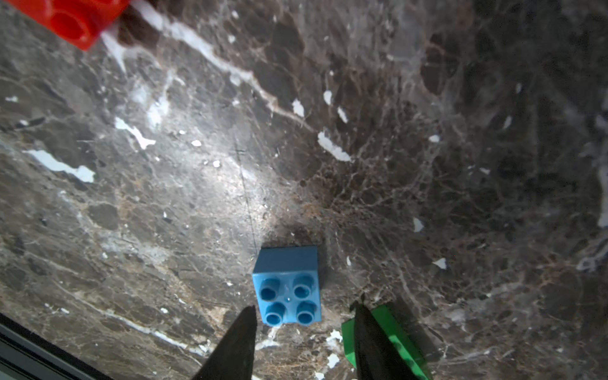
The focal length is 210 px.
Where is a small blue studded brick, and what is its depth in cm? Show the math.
Pixel: (286, 286)
Opposite edges: (254, 288), (319, 285)
Span in the image = sqrt((319 - 254)^2 + (288 - 285)^2) = 65 px
Physical span ≈ 3.2 cm
Depth = focal length * physical span / span in the image = 210 * 3.2 / 65 = 10.3 cm
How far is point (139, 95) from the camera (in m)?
0.093
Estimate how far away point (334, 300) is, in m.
0.133
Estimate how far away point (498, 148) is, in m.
0.095
